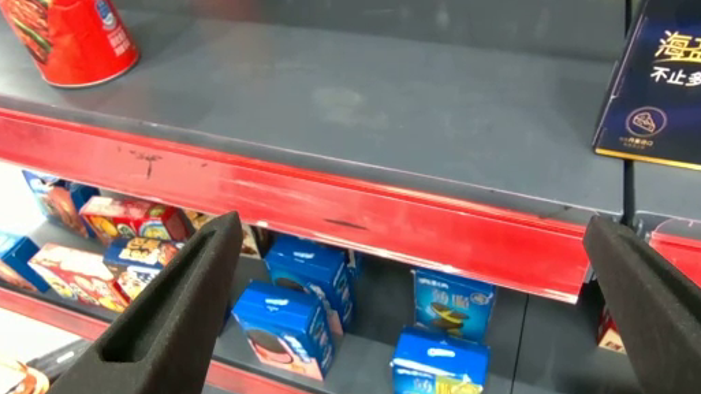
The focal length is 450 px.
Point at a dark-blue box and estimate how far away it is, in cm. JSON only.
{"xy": [439, 363], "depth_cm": 49.6}
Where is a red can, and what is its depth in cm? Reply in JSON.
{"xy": [69, 29], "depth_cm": 29.4}
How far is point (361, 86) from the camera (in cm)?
31.3
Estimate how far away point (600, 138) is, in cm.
25.7
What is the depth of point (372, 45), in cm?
34.6
